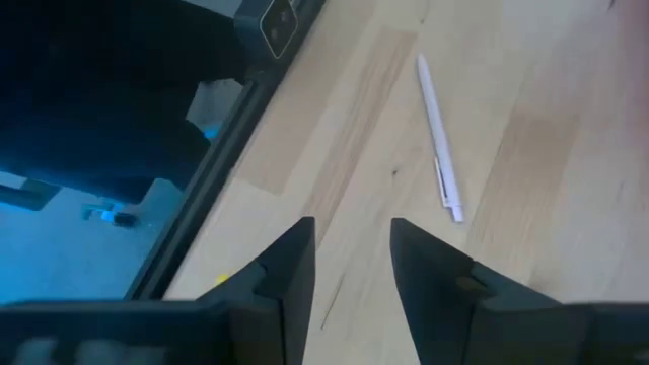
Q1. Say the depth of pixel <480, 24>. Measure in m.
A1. about 0.280 m

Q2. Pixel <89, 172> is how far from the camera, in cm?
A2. about 50.1 cm

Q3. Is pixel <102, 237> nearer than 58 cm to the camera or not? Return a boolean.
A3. false

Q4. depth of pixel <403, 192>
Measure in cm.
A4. about 24.5 cm

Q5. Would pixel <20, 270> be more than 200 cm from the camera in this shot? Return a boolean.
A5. false

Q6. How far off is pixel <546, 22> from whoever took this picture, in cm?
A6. about 27.1 cm

